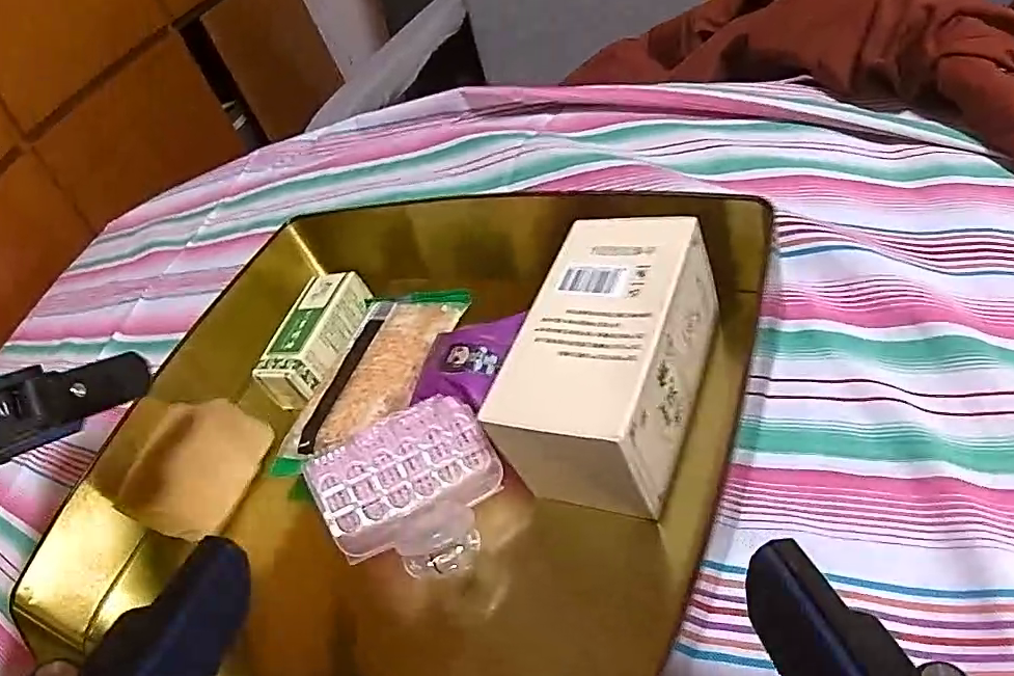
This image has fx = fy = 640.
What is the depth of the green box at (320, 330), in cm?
32.6
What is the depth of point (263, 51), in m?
1.114
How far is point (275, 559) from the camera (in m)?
0.252
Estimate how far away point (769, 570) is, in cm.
10.2
